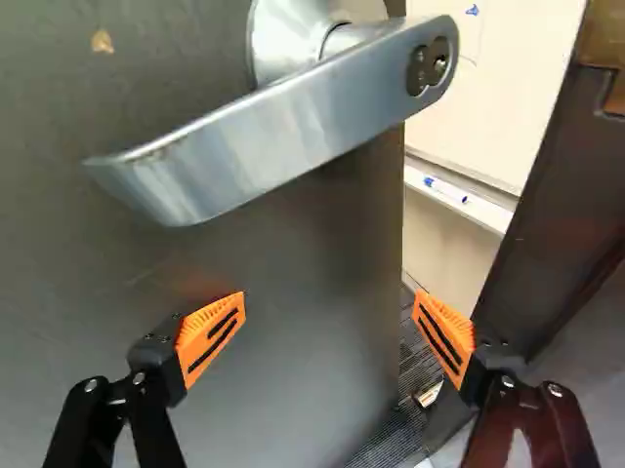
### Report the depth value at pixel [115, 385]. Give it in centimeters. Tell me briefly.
10.6 cm or so.

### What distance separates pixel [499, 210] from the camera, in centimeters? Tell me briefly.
49.1 cm or so.

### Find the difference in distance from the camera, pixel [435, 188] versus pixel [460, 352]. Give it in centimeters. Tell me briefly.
Roughly 47.1 cm.

